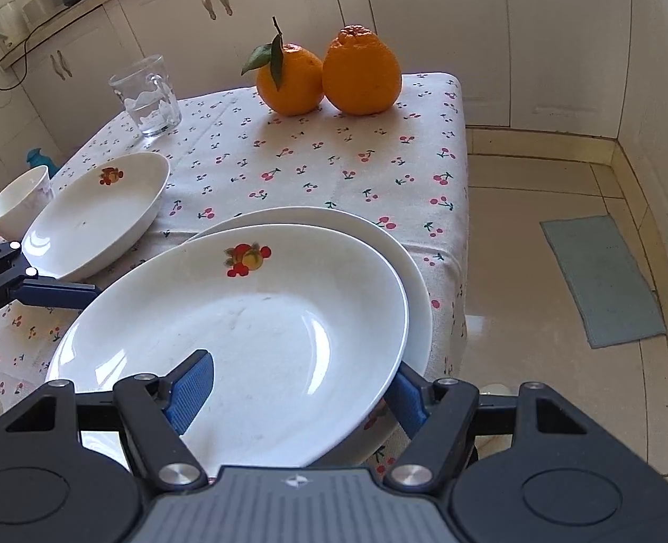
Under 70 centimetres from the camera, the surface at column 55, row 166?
No.

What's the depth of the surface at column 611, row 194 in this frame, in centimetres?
95.2 centimetres.

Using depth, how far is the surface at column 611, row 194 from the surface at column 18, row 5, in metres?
2.481 metres.

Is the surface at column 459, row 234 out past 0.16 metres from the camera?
Yes.

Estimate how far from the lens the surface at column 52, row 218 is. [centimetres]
34.4 centimetres.

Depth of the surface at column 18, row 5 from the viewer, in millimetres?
1054 millimetres.

